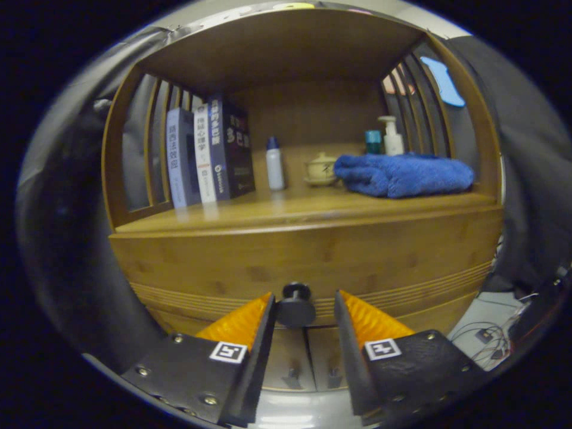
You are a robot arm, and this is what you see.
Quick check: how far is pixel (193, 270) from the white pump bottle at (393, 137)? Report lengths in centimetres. About 48.8 centimetres apart.
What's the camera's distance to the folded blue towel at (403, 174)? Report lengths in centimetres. It's about 17.8 centimetres away.
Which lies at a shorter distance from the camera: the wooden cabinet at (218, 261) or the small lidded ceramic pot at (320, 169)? The wooden cabinet.
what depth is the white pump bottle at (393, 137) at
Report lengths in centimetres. I'd say 37.8 centimetres.
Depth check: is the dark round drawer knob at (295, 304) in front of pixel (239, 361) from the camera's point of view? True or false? False.
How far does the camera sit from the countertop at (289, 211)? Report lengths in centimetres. Around 19.1 centimetres.
